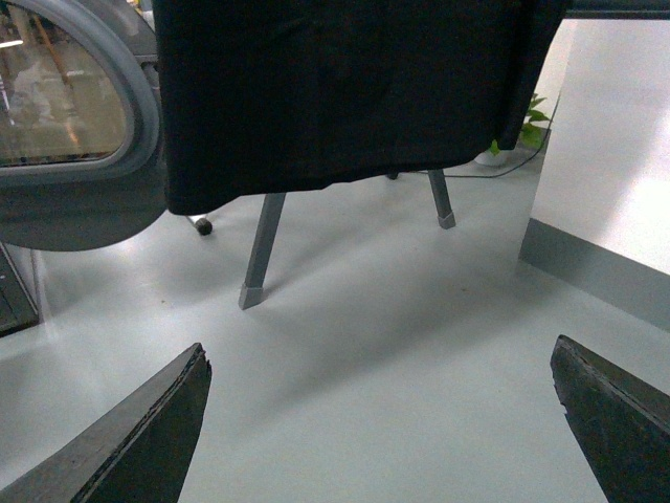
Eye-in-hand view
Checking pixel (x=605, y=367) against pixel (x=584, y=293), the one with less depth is pixel (x=605, y=367).
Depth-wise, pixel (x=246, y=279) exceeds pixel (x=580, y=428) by 32.8 inches.
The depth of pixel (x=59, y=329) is 35.4 inches.
